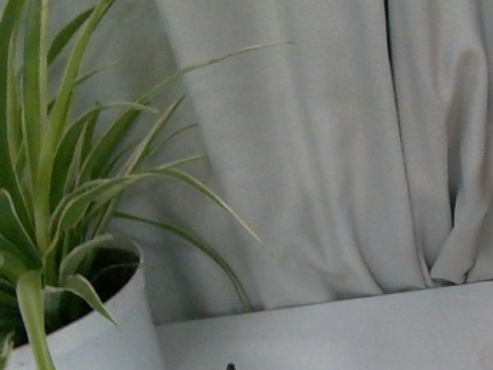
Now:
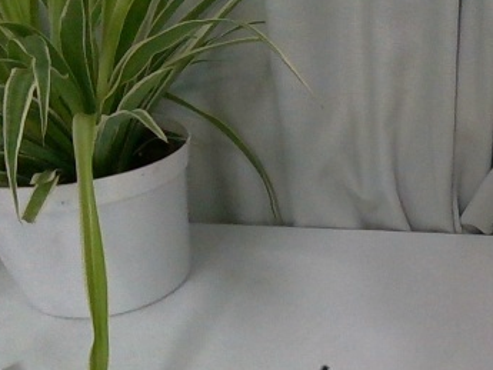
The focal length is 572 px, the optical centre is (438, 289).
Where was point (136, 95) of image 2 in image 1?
[79, 254]
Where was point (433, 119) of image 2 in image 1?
[386, 189]
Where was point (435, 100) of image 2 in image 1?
[384, 172]
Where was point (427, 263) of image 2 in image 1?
[405, 328]
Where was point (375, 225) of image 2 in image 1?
[346, 293]
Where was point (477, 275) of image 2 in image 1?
[457, 333]
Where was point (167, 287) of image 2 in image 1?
out of view
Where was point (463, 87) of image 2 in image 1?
[411, 156]
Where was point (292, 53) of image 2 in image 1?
[231, 150]
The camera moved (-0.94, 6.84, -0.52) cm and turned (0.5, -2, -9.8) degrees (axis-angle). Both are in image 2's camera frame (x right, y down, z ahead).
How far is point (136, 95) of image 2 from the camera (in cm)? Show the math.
Same point in image 1: (79, 254)
Lens distortion: small
Without the rotation = (79, 254) rotated by (-0.5, 2, 9.8) degrees = (117, 202)
Parallax in y = 202 - 95 = 107 px
Pixels from centre = 202 - 289 = -87 px
Depth = (focal length × move down - pixels from centre × move ahead) / parallax = (572 × 6.84 - (-87) × (-0.52)) / 107 = (3912.48 - 45.24) / 107 = 3867.24 / 107 = 36.1 cm
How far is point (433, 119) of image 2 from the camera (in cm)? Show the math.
Same point in image 1: (386, 189)
Lens distortion: small
Without the rotation = (386, 189) rotated by (-0.5, 2, 9.8) degrees = (423, 189)
Parallax in y = 189 - 119 = 70 px
Pixels from centre = 189 - 289 = -100 px
Depth = (focal length × move down - pixels from centre × move ahead) / parallax = (572 × 6.84 - (-100) × (-0.52)) / 70 = (3912.48 - 52) / 70 = 3860.48 / 70 = 55.1 cm
